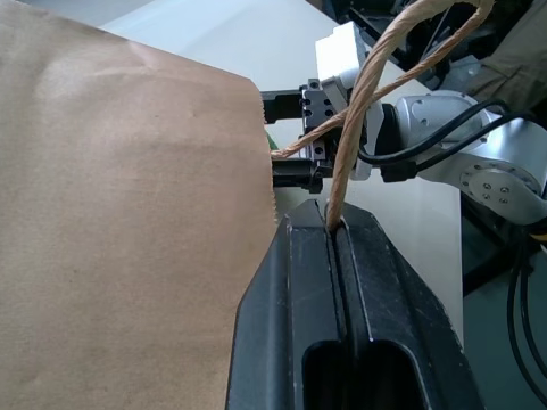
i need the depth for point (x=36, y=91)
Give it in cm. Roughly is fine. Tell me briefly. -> I'd estimate 16 cm.
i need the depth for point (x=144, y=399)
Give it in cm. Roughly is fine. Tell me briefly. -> I'd estimate 11 cm.
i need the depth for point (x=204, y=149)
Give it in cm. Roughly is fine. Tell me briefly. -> I'd estimate 17 cm.
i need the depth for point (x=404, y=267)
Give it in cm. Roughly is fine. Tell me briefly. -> I'd estimate 7 cm.
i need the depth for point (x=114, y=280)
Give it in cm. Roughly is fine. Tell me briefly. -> I'd estimate 13 cm.
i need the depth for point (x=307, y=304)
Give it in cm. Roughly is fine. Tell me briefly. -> I'd estimate 6 cm.
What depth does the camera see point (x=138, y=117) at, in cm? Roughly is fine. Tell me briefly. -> It's roughly 16 cm from the lens.
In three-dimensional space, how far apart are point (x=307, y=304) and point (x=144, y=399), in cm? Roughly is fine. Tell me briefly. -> Roughly 7 cm in a straight line.
